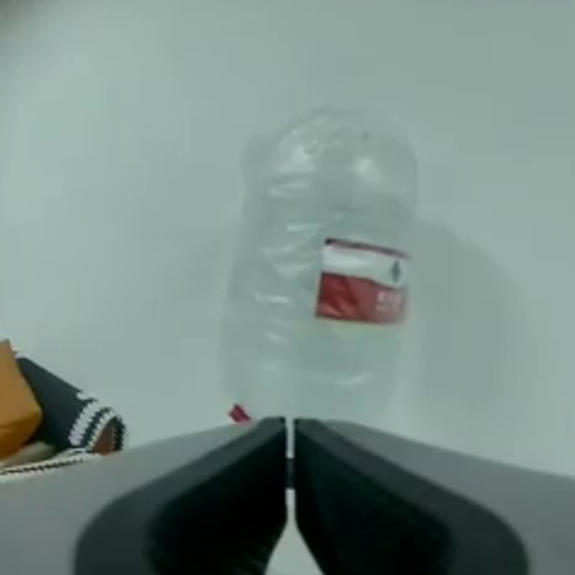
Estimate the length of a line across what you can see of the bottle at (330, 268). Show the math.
True size ~ 23.8 cm
Edge pixels: (237, 256), (408, 278)
Apparent size = sqrt((408 - 237)**2 + (278 - 256)**2) = 172 px
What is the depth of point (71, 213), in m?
1.111
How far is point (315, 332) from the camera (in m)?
0.442
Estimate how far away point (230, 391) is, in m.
0.502
